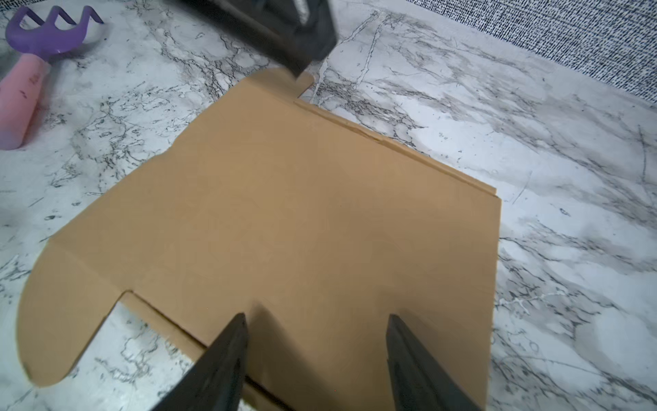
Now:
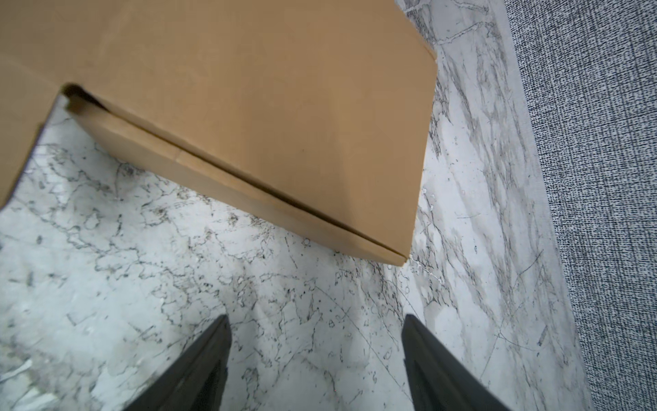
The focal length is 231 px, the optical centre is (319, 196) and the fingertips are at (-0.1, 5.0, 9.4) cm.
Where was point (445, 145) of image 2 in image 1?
[435, 152]
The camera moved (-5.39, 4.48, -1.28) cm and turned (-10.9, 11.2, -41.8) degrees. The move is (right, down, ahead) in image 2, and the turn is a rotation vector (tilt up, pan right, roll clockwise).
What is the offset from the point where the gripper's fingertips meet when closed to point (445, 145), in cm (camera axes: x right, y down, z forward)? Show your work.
Same point in image 1: (435, 152)
Lens distortion: small
Without the rotation = (435, 152) rotated by (10.9, -11.2, 41.8) degrees = (402, 184)
Parallax in x = 402 - 445 = -43 px
Pixels from centre = 402 - 319 = 83 px
Depth = (focal length × move right - pixels from centre × move ahead) / parallax = (231 × (-5.39) - 83 × (-1.28)) / (-43) = (-1245.09 - (-106.24)) / (-43) = -1138.85 / (-43) = 26.5 cm
Right of the camera ≈ 14.5 cm
Down from the camera ≈ -5.6 cm
From the fingertips = (right, down, depth) - fingertips = (14.5, -5.6, 26.5) - (-0.1, 5.0, 9.4) = (14.6, -10.6, 17.1) cm
Is that point where the fingertips would close? no
